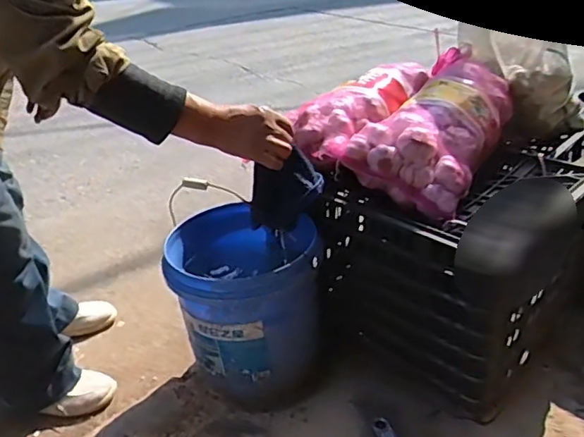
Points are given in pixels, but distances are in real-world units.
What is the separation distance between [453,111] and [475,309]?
13.73 inches

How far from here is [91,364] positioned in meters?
1.34

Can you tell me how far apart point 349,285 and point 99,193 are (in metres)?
1.62

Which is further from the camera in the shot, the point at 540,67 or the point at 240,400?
the point at 540,67

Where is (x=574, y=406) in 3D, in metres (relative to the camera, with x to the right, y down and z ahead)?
(0.471, 0.313, 0.915)

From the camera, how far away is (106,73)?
66.1 centimetres

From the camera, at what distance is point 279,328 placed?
89.2cm

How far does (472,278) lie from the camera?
2.660 feet

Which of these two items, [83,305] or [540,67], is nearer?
[540,67]

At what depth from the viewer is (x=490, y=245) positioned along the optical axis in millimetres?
816

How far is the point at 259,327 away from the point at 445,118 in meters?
0.47

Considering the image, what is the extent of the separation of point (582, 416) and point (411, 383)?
0.918 feet

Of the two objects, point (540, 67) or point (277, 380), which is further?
point (540, 67)

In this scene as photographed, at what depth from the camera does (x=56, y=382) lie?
1.18 metres

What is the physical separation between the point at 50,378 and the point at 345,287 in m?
0.69

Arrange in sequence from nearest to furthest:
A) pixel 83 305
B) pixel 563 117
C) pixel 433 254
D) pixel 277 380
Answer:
1. pixel 433 254
2. pixel 277 380
3. pixel 563 117
4. pixel 83 305

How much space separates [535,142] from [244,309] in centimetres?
73.4

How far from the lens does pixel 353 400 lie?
940 millimetres

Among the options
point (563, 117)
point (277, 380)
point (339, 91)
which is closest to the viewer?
point (277, 380)

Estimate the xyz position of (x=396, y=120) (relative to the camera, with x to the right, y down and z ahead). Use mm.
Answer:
(174, -164, 916)

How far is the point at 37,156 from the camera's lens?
106.31 inches

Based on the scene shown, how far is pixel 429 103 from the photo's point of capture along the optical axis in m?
0.97

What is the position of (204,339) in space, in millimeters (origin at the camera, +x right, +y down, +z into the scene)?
(-146, 202, 915)
